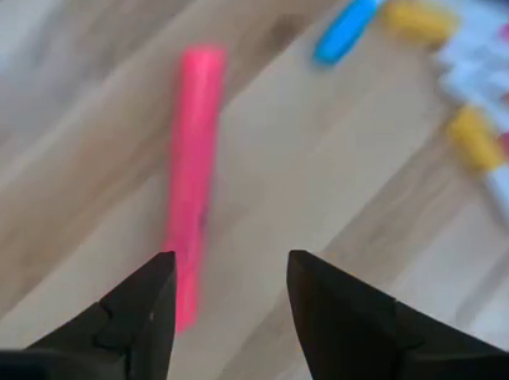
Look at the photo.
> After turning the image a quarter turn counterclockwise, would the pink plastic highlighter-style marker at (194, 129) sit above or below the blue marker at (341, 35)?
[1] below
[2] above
1
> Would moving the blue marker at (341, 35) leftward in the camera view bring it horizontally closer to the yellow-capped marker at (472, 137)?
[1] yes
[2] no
2
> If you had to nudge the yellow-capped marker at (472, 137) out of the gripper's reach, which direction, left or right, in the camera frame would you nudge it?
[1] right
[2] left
1
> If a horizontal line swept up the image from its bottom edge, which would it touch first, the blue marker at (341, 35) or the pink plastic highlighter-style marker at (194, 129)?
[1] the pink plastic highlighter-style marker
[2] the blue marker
1
